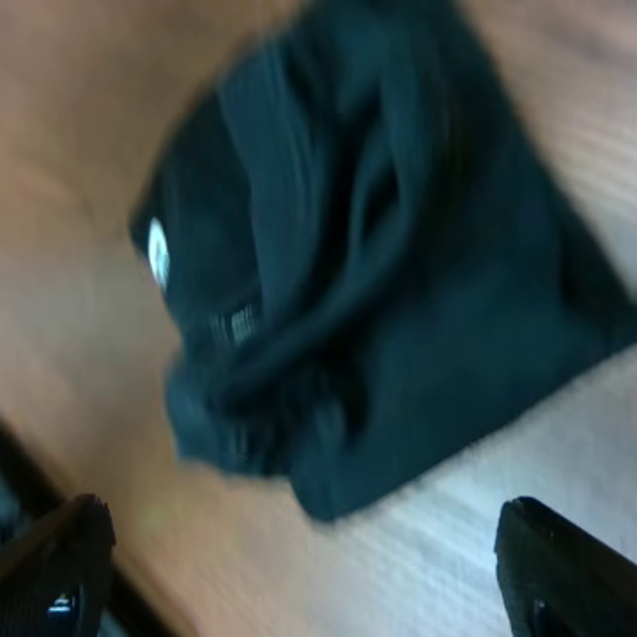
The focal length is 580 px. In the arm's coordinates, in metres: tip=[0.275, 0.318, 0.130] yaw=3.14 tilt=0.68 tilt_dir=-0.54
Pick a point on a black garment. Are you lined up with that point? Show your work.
Black garment: pixel (397, 294)
Where the gripper would land if it went straight down: (507, 391)
Gap right in the image ≈ -0.037 m
Gap up in the image ≈ 0.032 m
Image right, in the arm's axes = (cos(yaw), sin(yaw)) = (cos(3.14), sin(3.14)) = (-1.000, 0.002)
Image up, in the arm's axes = (-sin(yaw), cos(yaw)) = (-0.002, -1.000)
Move = gap right × image right + gap up × image up = -0.037 × (-1.000, 0.002) + 0.032 × (-0.002, -1.000) = (0.037, -0.032) m
New position = tip + move = (0.275, 0.318) + (0.037, -0.032) = (0.312, 0.286) m
Distance to move = √(0.037² + (-0.032)²) = 0.049 m
Lined up (within 0.02 m)? 0.049 ≥ 0.02, so no
